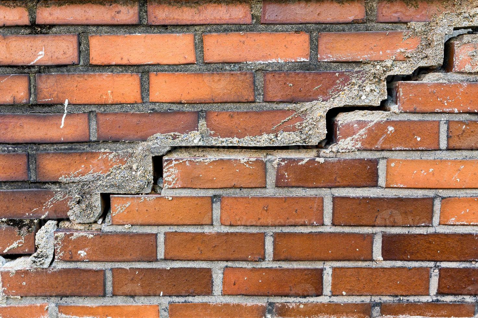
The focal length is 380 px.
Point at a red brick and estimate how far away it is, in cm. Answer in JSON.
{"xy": [256, 47], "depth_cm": 77.5}
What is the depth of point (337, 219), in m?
0.80
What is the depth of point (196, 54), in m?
0.78
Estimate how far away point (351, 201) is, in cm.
79.0
